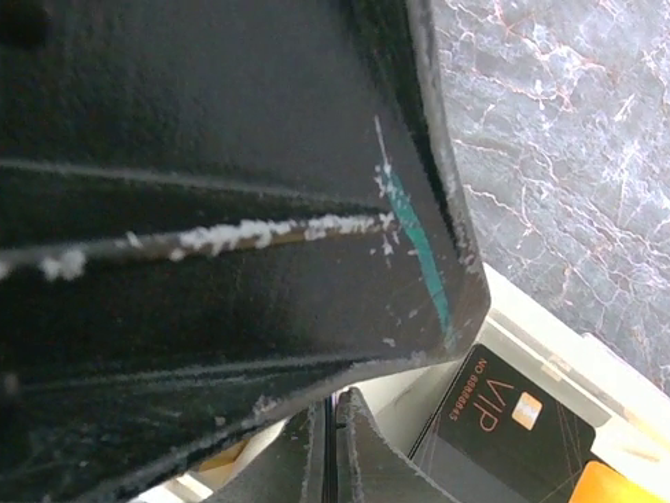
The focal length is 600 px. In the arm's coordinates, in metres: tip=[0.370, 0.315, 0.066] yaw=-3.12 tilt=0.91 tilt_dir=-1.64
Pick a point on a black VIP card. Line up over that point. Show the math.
Black VIP card: at (508, 421)
Going straight down, the gripper lands at: (316, 382)
Error right in the picture ≈ 0.061 m
Error up in the picture ≈ -0.011 m
Picture right, in the arm's axes = (cos(yaw), sin(yaw)) = (cos(-3.12), sin(-3.12)) = (-1.000, -0.022)
Picture up, in the arm's axes = (-sin(yaw), cos(yaw)) = (0.022, -1.000)
Move = error right · picture right + error up · picture up = 0.061 · (-1.000, -0.022) + (-0.011) · (0.022, -1.000) = (-0.061, 0.010) m
New position = tip + move = (0.370, 0.315) + (-0.061, 0.010) = (0.309, 0.325) m
Distance to move = √((-0.061)² + 0.010²) = 0.062 m
Lined up before the move (within 0.02 m)? 0.062 ≥ 0.02, so no
